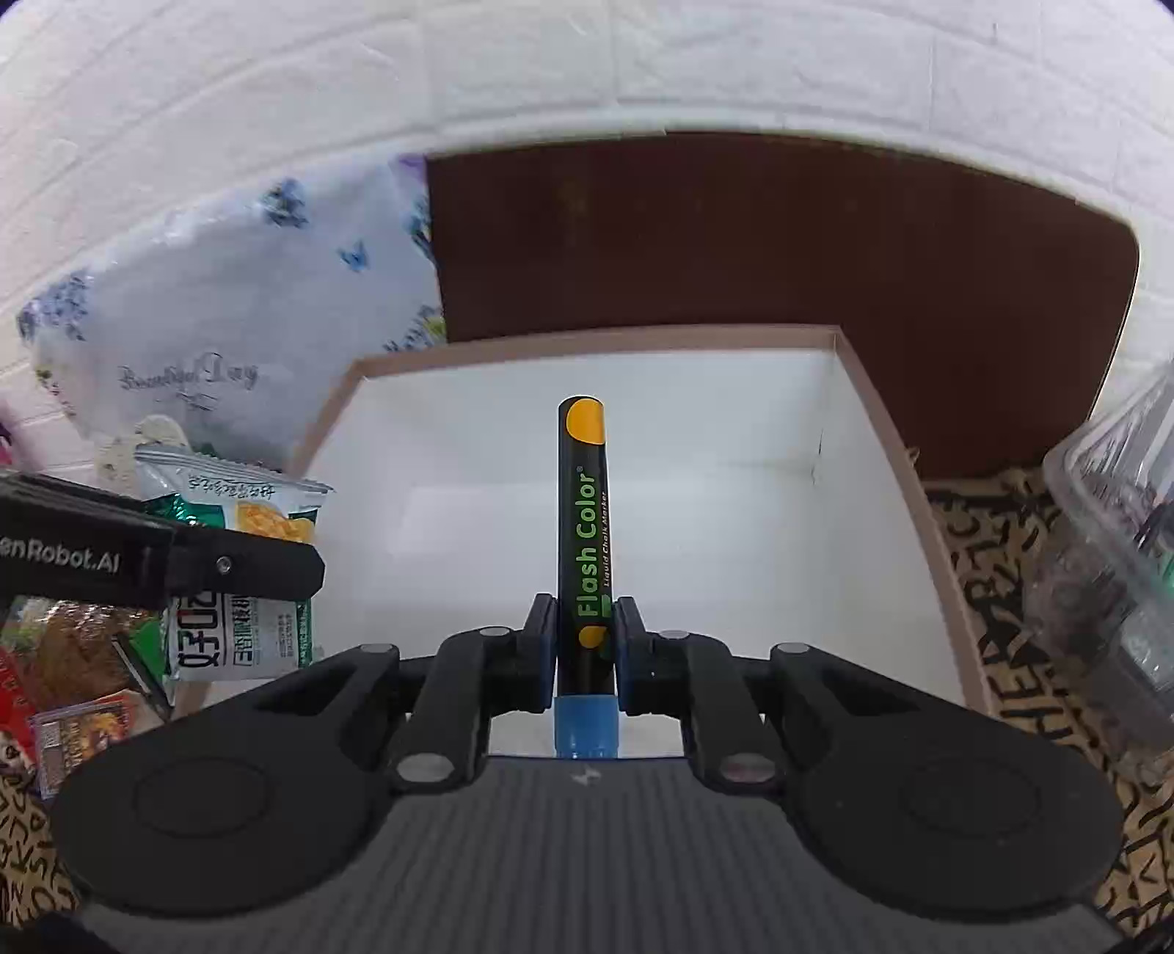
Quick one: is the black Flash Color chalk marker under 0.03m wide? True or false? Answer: True.
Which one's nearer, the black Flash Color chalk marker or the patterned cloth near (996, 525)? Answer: The black Flash Color chalk marker.
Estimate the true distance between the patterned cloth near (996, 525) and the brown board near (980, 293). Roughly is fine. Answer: 0.16m.
